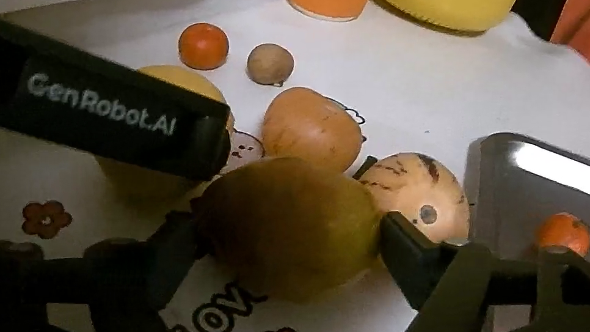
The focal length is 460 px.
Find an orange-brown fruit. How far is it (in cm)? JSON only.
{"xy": [311, 128], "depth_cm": 20.6}
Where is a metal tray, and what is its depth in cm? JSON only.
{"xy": [589, 174], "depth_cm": 26.0}
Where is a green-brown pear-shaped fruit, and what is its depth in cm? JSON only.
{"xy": [292, 232], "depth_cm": 12.3}
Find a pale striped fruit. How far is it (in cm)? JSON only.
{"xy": [424, 198], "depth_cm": 17.0}
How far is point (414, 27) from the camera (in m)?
0.448
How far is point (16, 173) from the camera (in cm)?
18.2
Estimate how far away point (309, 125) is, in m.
0.207
